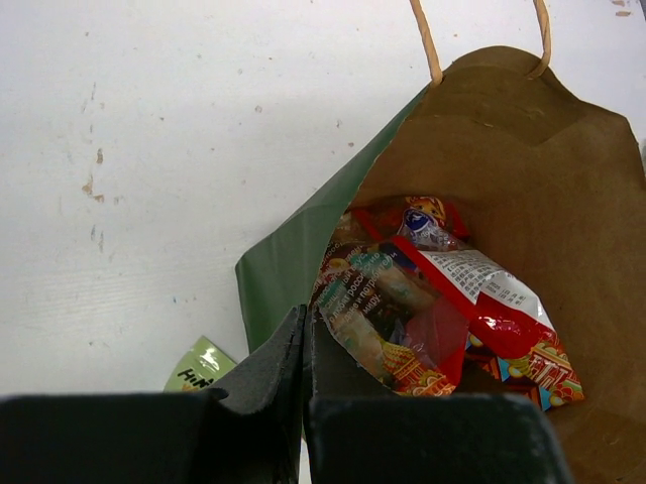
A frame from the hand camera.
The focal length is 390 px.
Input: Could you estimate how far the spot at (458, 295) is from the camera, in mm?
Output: About 204 mm
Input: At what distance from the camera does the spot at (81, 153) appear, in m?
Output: About 0.367 m
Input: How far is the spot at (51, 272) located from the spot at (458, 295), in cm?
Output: About 34.4 cm
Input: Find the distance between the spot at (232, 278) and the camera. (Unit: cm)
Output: About 38.6 cm
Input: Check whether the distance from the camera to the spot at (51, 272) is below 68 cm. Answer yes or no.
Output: Yes
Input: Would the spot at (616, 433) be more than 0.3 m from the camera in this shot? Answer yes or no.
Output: No
